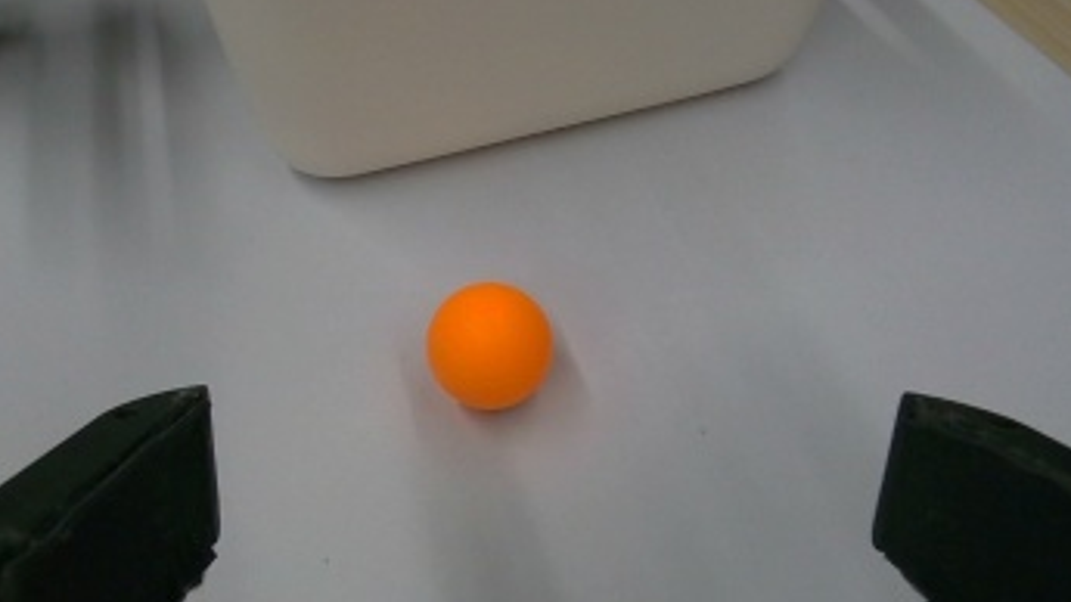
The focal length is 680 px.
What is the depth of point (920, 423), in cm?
7.8
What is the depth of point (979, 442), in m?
0.072
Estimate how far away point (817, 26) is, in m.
0.326
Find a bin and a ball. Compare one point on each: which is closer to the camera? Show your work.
Bin: at (504, 63), depth ≈ 24.7 cm
Ball: at (488, 345), depth ≈ 19.9 cm
Comparison: 19.9 < 24.7
Closer: ball
